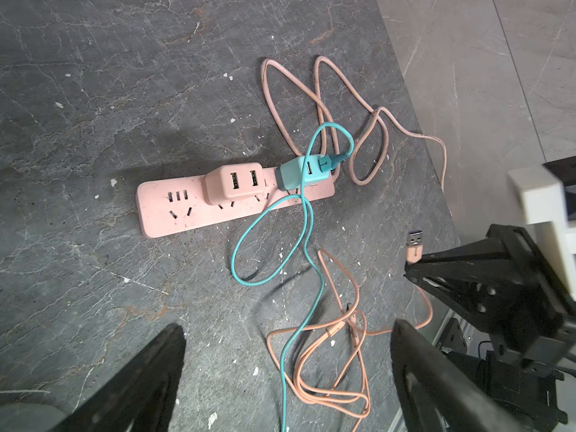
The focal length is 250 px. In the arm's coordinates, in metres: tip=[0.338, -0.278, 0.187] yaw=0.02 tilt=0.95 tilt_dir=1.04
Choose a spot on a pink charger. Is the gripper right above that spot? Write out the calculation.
Pink charger: pixel (234, 184)
Spot straight below the gripper: (176, 305)
Offset right in the picture ≈ 0.017 m
Offset up in the picture ≈ 0.090 m
Picture right, in the arm's axes = (cos(yaw), sin(yaw)) = (cos(0.02), sin(0.02)) = (1.000, 0.020)
Picture up, in the arm's axes = (-sin(yaw), cos(yaw)) = (-0.020, 1.000)
Move = offset right × picture right + offset up × picture up = 0.017 × (1.000, 0.020) + 0.090 × (-0.020, 1.000) = (0.015, 0.090) m
Goal = tip + move = (0.338, -0.278) + (0.015, 0.090) = (0.353, -0.188) m
Length of the move = √(0.015² + 0.090²) = 0.091 m
Lined up (within 0.02 m)? 0.091 ≥ 0.02, so no
